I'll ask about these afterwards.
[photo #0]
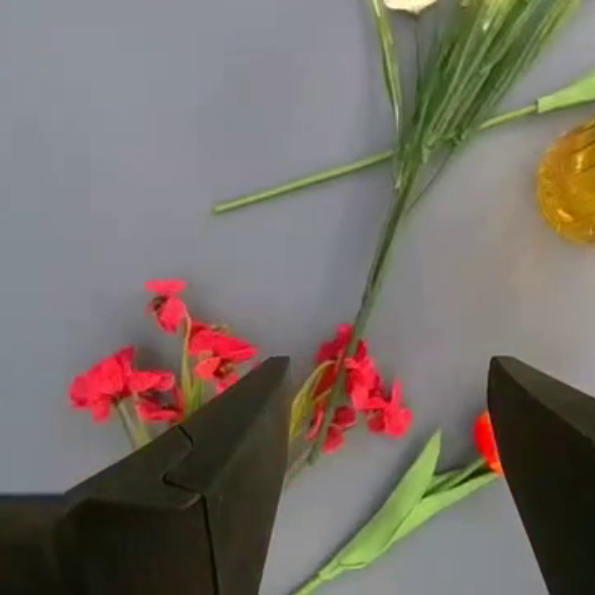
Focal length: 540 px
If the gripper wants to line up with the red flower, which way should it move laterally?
left
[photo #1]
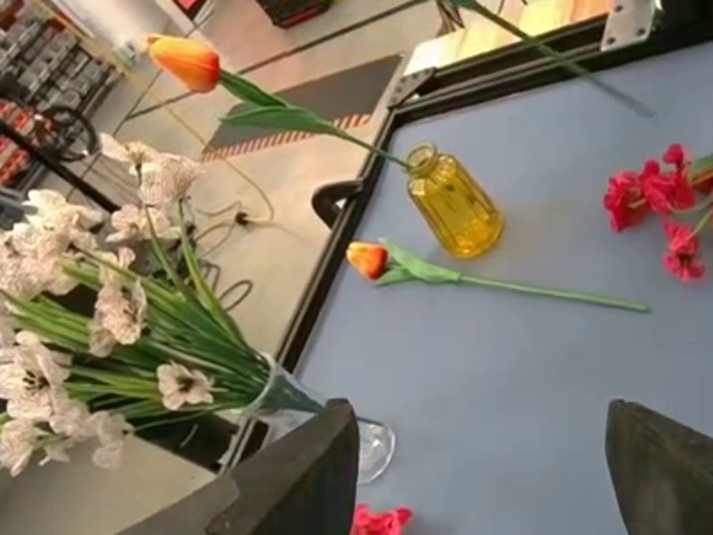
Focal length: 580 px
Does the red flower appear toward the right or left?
right
